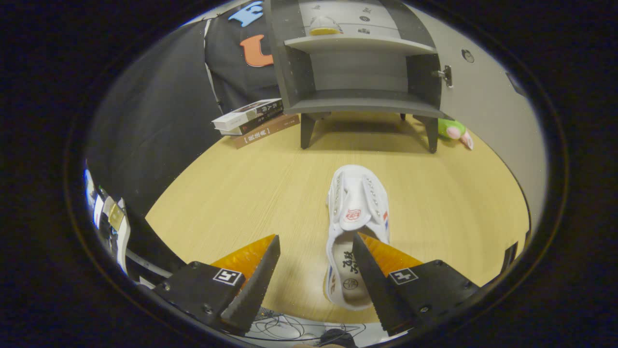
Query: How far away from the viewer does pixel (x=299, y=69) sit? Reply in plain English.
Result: Around 0.311 meters.
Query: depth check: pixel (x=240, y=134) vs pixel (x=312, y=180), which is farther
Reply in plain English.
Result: I'd go with pixel (x=240, y=134).
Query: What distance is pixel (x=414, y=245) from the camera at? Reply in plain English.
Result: It's 0.156 meters away.
